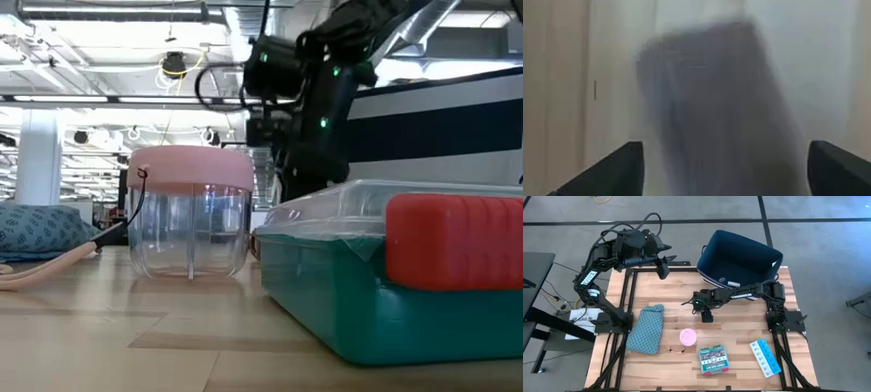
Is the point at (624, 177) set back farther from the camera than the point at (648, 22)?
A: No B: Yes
A
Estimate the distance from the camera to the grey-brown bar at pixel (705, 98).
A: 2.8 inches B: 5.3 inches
B
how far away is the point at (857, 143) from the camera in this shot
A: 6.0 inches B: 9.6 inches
A
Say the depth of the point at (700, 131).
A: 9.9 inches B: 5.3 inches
B
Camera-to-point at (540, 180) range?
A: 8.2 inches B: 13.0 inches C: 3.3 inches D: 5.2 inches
D
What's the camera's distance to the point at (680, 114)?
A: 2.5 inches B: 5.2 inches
B
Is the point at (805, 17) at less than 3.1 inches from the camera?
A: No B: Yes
A
